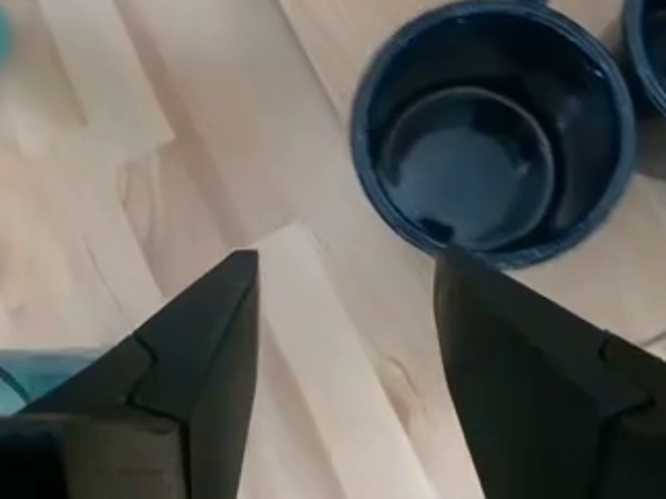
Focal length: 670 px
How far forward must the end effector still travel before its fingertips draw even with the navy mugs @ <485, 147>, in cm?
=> About 22.4cm.
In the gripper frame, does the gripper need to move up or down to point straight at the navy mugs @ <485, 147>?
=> Down.
